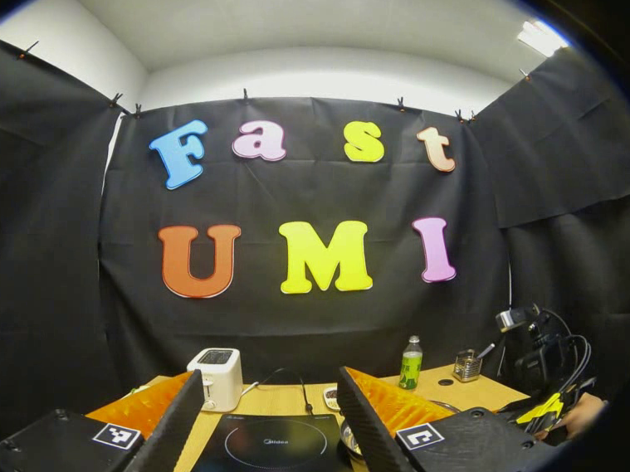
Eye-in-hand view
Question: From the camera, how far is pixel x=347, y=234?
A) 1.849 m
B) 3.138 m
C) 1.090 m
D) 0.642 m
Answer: C

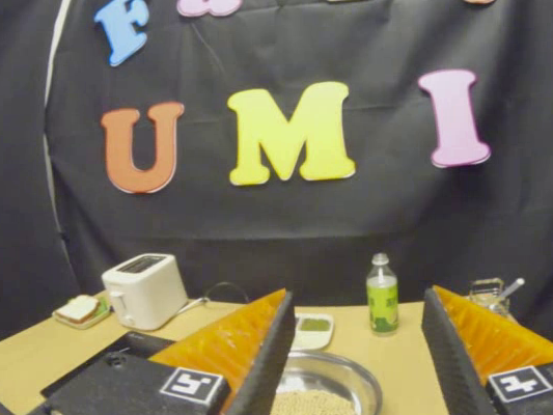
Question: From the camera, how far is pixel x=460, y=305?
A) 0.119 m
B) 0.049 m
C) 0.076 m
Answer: A

